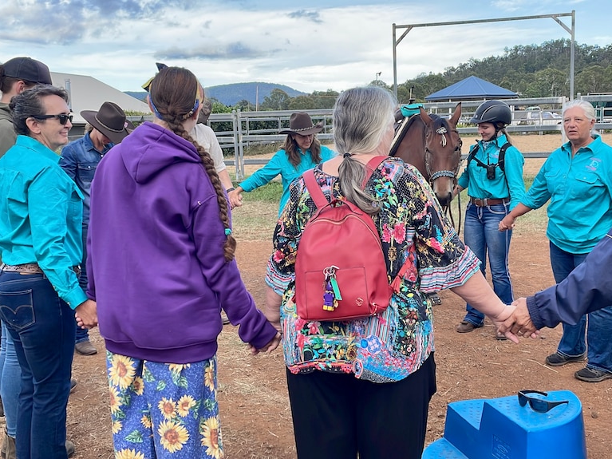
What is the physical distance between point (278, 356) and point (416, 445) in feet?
9.37

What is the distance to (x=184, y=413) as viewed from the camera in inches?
80.4

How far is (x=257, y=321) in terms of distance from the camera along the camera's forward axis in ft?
7.27

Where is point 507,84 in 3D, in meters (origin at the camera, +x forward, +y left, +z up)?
(57.66, -20.60, 14.82)

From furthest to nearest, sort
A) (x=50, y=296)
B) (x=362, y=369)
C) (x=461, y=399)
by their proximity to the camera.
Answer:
(x=461, y=399) > (x=50, y=296) > (x=362, y=369)

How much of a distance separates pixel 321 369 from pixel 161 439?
25.4 inches

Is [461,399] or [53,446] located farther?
[461,399]

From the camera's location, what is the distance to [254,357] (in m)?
4.81

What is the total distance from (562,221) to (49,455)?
3.74 metres

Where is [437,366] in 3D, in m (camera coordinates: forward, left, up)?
(4.53, -1.06, -1.10)

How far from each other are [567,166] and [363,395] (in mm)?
3065

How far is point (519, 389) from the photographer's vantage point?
4.06 metres

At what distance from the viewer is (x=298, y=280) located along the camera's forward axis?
6.53 ft

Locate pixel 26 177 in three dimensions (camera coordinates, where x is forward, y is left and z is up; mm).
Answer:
(2565, 1280, 238)

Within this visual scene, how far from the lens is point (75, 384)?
4317 millimetres

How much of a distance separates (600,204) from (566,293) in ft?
8.25

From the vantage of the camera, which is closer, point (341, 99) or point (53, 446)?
point (341, 99)

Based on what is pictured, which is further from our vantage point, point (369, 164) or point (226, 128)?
point (226, 128)

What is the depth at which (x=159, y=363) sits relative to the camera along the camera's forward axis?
2.04 metres

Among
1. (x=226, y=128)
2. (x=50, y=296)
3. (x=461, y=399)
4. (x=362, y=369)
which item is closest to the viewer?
(x=362, y=369)

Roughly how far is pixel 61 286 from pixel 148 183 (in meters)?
0.87

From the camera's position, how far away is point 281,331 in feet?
7.85

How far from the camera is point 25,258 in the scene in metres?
2.62
